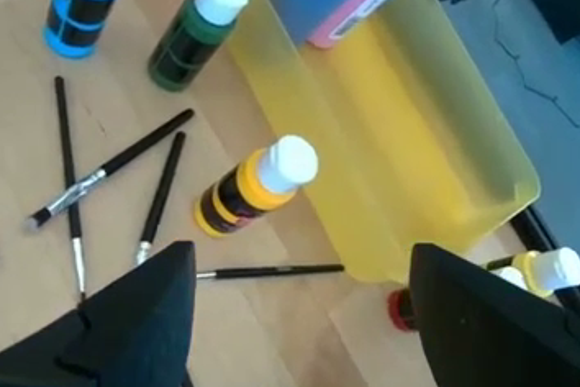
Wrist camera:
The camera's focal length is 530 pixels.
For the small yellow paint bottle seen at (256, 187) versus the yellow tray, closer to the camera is the small yellow paint bottle.
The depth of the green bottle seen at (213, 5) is 30.2 cm.
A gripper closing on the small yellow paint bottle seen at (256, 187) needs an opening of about 3.1 cm.
